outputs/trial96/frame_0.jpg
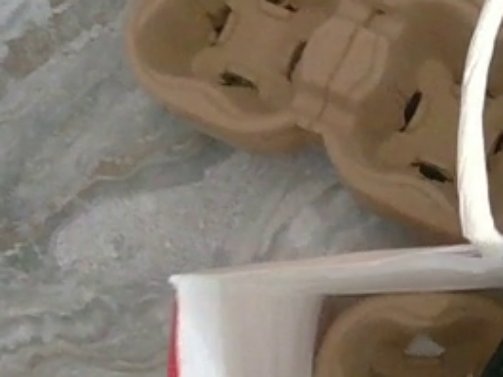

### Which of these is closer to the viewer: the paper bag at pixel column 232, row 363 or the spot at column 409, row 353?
paper bag at pixel column 232, row 363

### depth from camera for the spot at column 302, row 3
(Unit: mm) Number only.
388

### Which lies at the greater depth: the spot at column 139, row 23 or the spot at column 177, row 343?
spot at column 139, row 23

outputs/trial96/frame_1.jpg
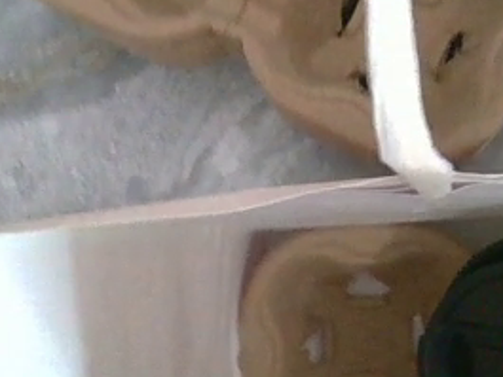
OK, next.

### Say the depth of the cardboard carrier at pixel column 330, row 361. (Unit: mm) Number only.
349

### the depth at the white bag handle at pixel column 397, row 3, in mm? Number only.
72

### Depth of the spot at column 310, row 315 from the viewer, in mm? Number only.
343

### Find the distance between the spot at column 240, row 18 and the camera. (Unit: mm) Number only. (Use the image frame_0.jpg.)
400

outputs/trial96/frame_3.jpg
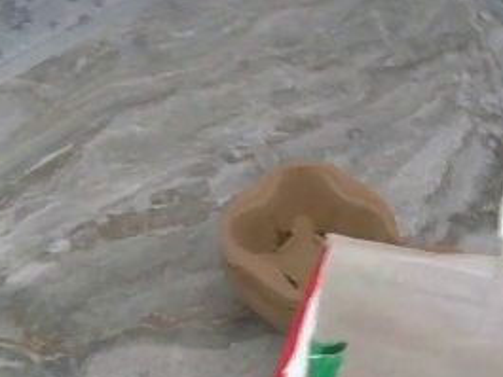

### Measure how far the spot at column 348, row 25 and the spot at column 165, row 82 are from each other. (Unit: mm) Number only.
193

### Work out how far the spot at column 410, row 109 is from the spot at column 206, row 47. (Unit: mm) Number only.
206

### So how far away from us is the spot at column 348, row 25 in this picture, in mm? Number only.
756

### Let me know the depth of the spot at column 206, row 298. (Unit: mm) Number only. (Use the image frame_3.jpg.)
556

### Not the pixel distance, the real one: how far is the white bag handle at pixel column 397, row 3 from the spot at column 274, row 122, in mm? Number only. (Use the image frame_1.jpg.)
293

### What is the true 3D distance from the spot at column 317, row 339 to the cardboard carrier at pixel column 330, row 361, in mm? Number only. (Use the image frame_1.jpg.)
12

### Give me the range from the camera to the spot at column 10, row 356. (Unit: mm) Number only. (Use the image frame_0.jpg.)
440

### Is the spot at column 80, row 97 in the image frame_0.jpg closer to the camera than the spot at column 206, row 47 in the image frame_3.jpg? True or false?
true

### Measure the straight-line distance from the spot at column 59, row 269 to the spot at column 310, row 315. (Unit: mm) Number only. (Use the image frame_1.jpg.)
248

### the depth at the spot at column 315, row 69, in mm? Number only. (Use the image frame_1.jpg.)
312

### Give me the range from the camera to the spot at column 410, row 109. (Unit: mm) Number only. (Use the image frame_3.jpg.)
681

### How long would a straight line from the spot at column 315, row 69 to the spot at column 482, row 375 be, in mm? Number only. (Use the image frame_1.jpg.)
142

